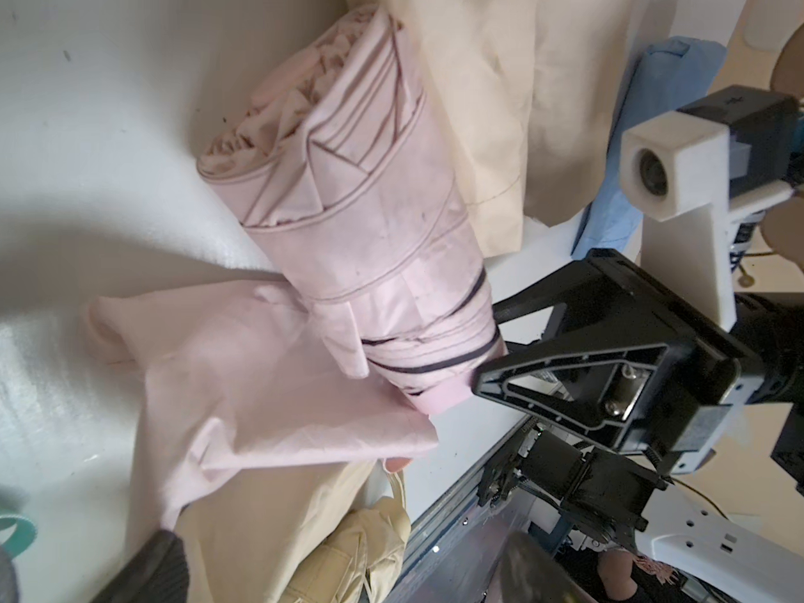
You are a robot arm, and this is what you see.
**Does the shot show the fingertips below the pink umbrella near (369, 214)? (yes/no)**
Yes.

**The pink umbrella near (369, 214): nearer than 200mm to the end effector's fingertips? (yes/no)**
Yes.

